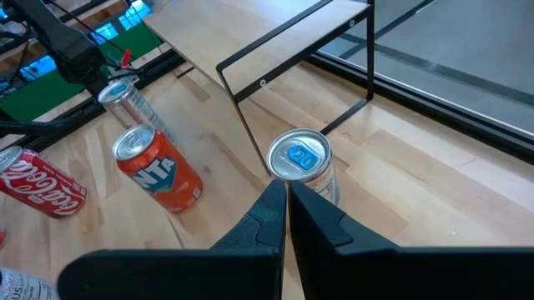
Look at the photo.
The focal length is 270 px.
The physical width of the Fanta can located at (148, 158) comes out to 0.059 metres.
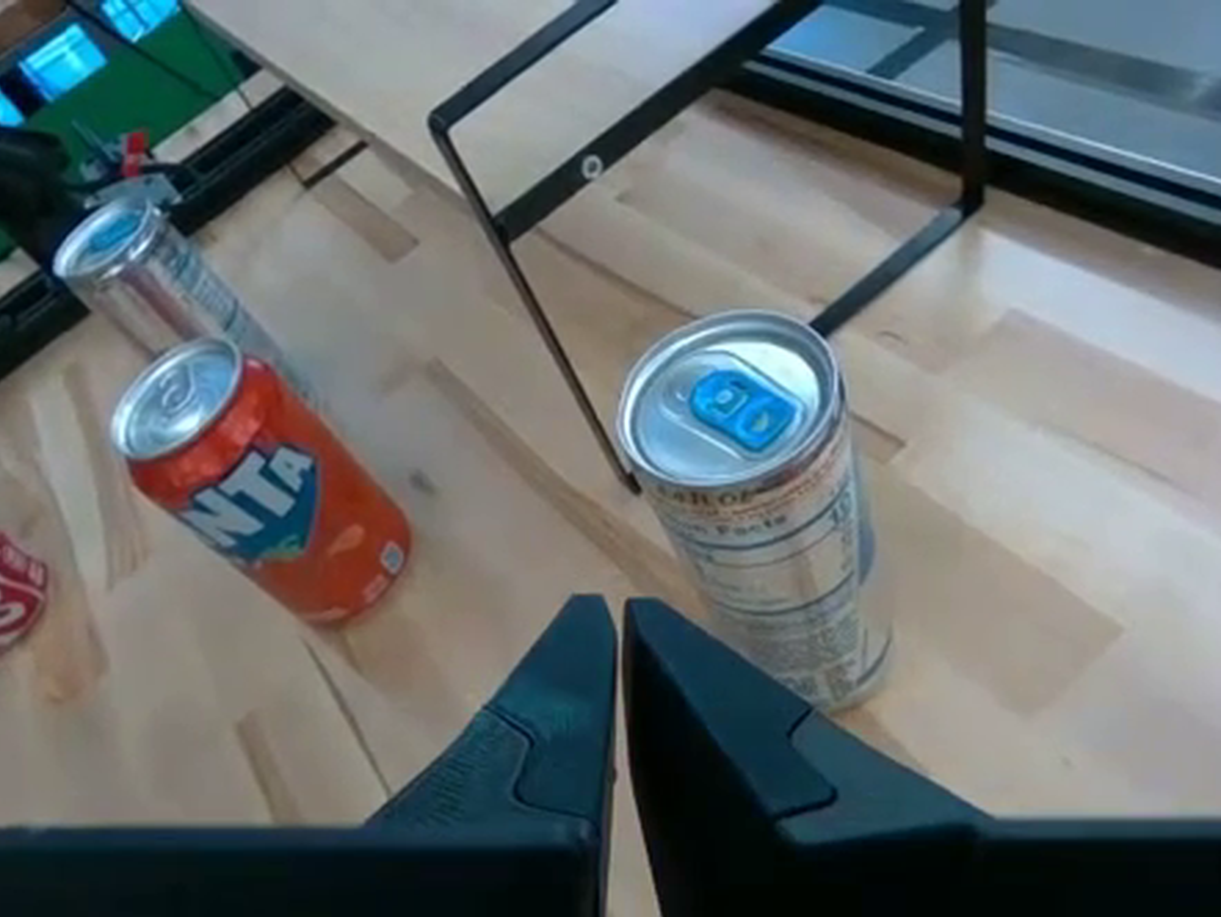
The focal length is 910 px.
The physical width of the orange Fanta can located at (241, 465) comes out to 0.060 metres.
